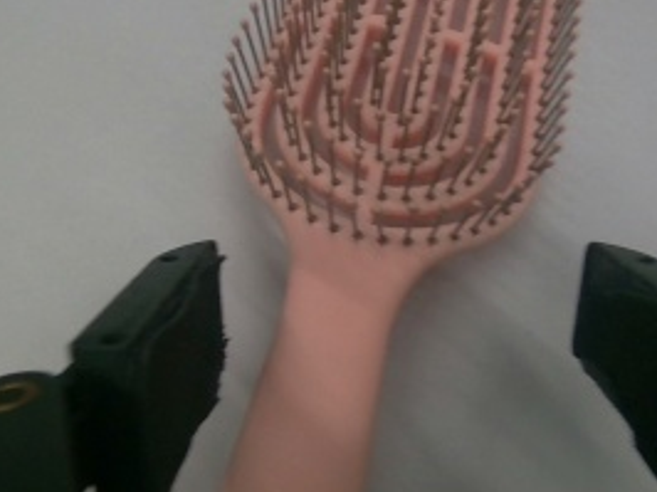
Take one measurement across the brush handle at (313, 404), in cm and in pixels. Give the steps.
True span ≈ 2.0 cm
Edge pixels: (257, 392), (373, 417)
Apparent span = √((373 − 257)² + (417 − 392)²) = 119 px
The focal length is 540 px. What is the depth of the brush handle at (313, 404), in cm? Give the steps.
Depth = focal length × true span / apparent span = 540 × 2.0 / 119 = 9.1 cm
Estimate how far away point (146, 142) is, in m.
0.134
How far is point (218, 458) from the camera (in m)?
0.110
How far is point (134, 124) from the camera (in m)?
0.135
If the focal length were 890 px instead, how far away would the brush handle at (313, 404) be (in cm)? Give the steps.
Depth = focal length × true span / apparent span = 890 × 2.0 / 119 = 15.0 cm
